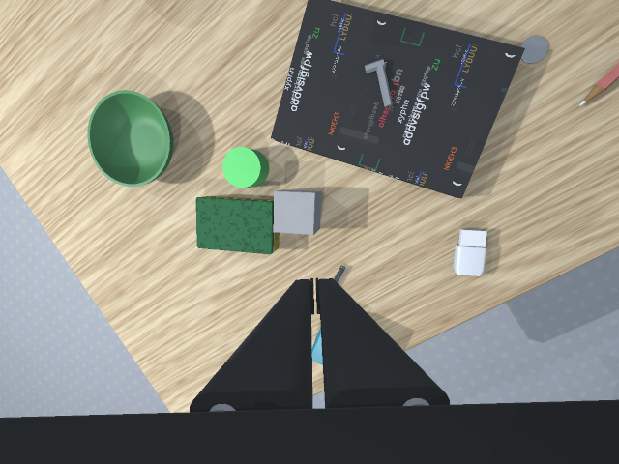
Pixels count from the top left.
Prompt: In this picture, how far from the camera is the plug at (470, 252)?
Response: Roughly 30.0 centimetres.

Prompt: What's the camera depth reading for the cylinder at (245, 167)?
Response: Roughly 31.4 centimetres from the viewpoint.

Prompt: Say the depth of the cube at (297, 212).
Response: Roughly 29.8 centimetres from the viewpoint.

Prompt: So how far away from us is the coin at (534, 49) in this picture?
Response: Roughly 27.5 centimetres from the viewpoint.

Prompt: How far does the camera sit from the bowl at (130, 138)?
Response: It's 35.9 centimetres away.

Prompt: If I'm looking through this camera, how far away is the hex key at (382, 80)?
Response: Roughly 27.6 centimetres from the viewpoint.

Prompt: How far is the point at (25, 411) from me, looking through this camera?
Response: The depth is 158.9 centimetres.

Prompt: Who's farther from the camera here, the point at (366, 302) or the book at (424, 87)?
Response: the point at (366, 302)

